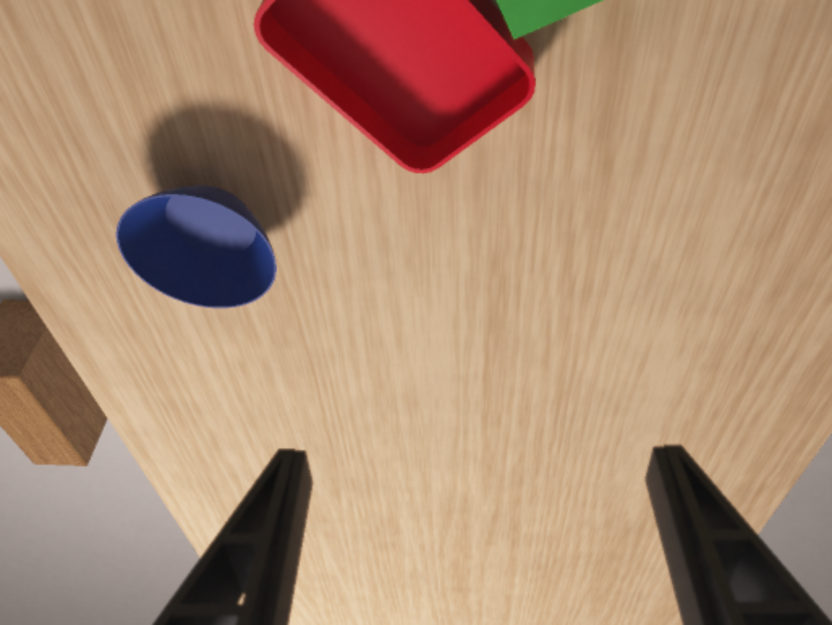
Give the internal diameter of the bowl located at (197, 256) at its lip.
~106 mm

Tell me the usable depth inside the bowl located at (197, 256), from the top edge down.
~35 mm

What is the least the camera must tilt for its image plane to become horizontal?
~49 deg

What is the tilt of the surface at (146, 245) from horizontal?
~59 deg

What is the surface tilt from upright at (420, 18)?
~90 deg

